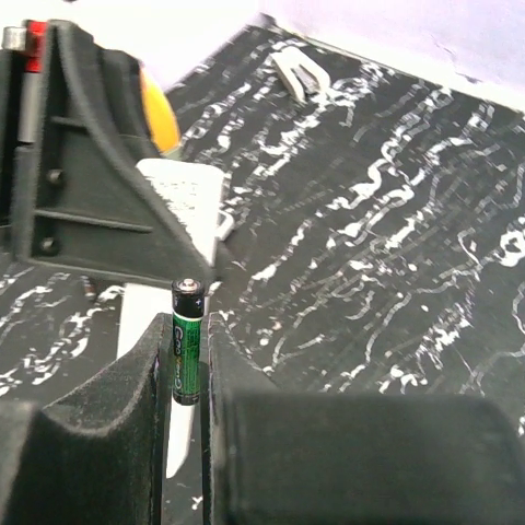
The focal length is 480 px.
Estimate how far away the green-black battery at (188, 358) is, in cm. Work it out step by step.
Real size ~ 3.8 cm
Edges: (188, 279), (189, 405)
Size in pixels = sqrt((189 - 188)**2 + (405 - 279)**2) = 126 px
Distance = focal length * real size / size in pixels = 480 * 3.8 / 126 = 14.5 cm
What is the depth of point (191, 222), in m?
0.205
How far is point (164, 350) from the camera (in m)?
0.113
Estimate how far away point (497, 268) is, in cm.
46.7
